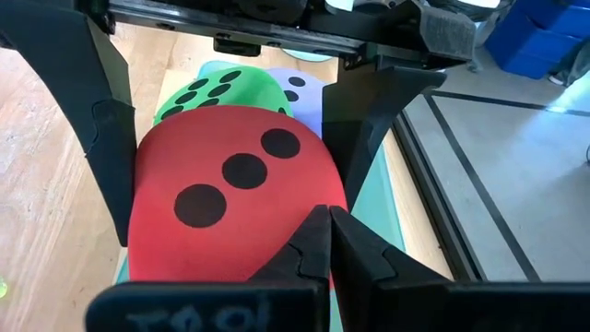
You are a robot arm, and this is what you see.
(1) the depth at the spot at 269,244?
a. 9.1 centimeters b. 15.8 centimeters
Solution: a
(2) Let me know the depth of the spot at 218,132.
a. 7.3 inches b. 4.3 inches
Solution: b
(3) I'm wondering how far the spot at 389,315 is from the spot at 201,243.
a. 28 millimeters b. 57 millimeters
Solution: b
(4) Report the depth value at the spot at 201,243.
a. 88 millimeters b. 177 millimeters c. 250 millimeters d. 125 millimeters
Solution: a
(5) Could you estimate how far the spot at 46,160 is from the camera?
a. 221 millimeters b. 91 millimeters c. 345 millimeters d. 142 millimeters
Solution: a
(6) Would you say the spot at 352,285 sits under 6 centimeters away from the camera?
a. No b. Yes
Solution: a
